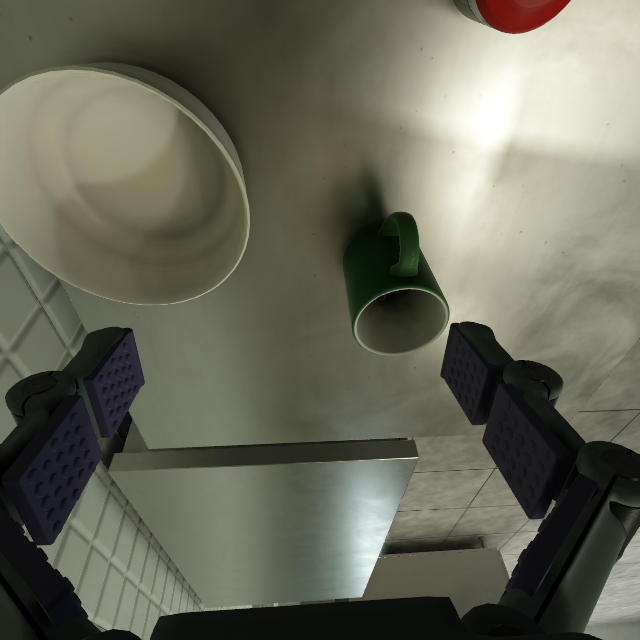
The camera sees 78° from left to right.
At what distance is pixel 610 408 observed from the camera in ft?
6.756

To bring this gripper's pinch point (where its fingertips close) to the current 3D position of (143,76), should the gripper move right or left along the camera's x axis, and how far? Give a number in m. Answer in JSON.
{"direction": "left", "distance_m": 0.095}

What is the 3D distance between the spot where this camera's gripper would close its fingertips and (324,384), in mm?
396

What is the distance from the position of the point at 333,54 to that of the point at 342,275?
0.626 feet

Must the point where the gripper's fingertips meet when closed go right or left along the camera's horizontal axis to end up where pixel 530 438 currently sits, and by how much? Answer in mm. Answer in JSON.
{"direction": "right", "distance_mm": 58}

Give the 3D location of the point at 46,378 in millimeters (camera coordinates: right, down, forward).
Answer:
(-71, 15, 102)

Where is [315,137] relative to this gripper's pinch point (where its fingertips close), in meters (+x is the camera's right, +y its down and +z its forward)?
(0.005, -0.154, 0.171)

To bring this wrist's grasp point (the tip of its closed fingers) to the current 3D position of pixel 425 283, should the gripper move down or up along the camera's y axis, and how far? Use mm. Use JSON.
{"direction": "up", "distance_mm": 39}

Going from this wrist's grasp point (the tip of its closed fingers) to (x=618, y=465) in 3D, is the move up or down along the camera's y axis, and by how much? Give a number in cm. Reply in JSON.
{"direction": "down", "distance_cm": 1.9}

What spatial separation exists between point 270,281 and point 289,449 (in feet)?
1.568

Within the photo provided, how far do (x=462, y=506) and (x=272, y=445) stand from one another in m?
2.577

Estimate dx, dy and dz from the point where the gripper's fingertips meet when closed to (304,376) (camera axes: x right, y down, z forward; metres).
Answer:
(-0.012, 0.062, 0.374)

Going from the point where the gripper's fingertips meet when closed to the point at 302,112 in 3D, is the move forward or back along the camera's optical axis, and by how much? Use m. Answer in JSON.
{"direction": "forward", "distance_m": 0.158}

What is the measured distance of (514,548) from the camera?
3622 mm

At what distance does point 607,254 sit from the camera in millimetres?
409

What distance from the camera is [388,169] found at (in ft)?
1.089

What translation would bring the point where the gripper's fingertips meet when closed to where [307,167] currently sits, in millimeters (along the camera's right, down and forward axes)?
(-2, -136, 187)

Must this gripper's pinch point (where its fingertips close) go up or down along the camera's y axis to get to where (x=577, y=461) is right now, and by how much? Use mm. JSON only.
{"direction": "down", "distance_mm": 20}

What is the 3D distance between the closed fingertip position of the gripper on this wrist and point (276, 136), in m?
0.229

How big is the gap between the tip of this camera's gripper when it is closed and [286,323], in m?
0.308
